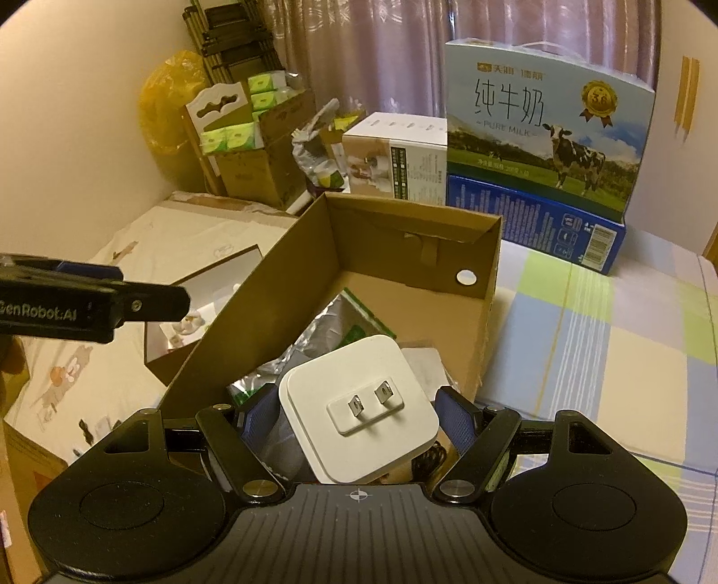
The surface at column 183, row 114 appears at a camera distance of 41.9 inches.
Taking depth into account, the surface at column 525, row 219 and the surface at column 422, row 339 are 9.6 inches apart.
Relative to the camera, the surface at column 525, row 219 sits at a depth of 17.1 inches.
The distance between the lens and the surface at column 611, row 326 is 13.9 inches.
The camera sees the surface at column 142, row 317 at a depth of 5.1 inches.
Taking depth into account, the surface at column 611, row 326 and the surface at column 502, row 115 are 12.1 inches apart.
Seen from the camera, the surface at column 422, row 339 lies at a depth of 15.1 inches.
